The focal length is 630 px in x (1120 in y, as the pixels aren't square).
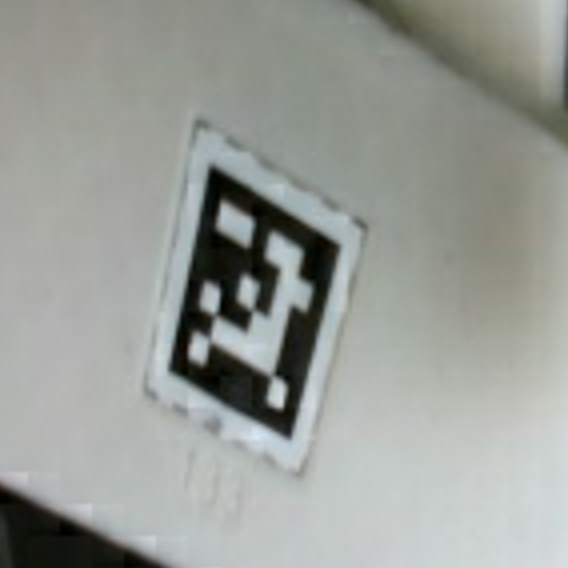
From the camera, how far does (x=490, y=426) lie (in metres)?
0.096

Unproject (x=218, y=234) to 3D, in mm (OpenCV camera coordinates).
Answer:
(-9, -4, 87)

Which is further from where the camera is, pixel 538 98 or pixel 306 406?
pixel 538 98

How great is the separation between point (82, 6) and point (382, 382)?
0.051 m

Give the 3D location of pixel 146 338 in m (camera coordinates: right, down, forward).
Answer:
(-0.020, 0.004, 0.090)

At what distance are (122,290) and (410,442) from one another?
0.146ft

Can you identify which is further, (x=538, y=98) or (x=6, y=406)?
(x=538, y=98)

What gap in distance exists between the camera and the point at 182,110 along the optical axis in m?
0.083

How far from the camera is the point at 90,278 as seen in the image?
0.286ft

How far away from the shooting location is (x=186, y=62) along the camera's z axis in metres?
0.082

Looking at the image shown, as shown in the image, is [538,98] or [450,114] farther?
[538,98]

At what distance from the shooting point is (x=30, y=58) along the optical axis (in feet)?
0.264

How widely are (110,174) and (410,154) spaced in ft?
0.133

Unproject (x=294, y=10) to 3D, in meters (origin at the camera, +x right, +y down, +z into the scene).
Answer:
(0.001, -0.020, 0.081)

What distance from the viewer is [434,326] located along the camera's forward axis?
9.2 cm

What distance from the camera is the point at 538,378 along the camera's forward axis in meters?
0.095

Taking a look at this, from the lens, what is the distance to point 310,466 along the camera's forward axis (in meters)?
0.096

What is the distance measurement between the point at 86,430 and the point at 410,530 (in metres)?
0.050

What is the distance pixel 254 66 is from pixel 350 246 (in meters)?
0.020

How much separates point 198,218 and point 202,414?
0.056ft

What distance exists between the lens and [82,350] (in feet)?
0.294
